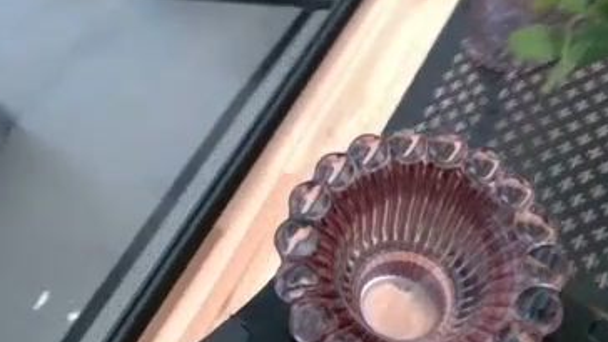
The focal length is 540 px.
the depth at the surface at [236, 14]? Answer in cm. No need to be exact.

It's roughly 243 cm from the lens.

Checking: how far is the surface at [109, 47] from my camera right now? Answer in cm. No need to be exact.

The camera is 265 cm from the surface at [109, 47].

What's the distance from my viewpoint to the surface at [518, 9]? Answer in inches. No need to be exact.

12 in, roughly.

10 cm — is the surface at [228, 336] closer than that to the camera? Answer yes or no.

yes

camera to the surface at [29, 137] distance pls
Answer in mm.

Around 2439 mm.

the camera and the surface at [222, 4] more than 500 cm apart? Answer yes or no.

no

